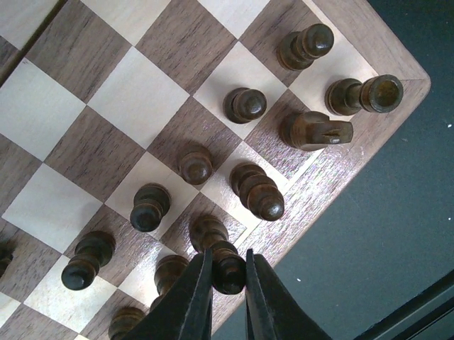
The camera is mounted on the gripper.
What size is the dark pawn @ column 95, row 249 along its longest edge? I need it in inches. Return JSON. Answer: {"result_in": 1.1}
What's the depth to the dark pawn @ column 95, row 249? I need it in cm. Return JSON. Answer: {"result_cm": 11.4}
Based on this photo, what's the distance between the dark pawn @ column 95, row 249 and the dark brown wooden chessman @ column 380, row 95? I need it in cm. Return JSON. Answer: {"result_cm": 12.5}
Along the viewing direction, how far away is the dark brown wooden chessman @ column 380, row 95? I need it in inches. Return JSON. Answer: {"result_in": 3.9}
